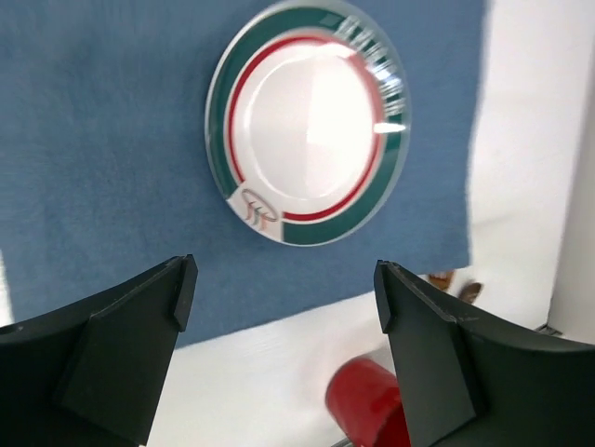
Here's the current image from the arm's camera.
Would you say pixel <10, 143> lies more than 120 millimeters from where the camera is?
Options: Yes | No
Yes
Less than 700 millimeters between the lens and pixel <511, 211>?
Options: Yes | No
Yes
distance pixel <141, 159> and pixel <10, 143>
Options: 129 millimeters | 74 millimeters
74 millimeters
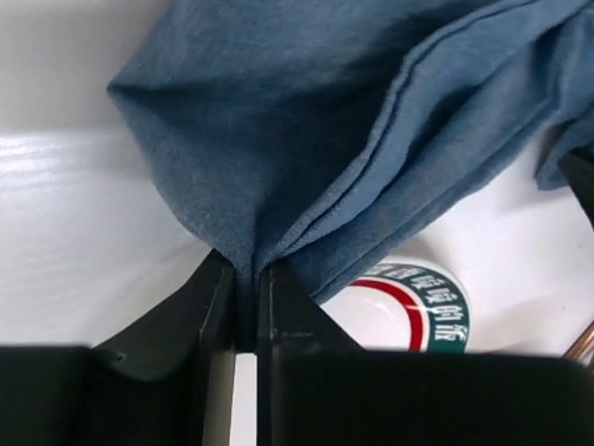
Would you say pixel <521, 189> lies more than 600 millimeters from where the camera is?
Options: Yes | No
No
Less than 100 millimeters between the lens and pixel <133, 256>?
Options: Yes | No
No
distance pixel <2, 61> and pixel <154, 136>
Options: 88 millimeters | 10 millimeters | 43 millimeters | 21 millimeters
43 millimeters
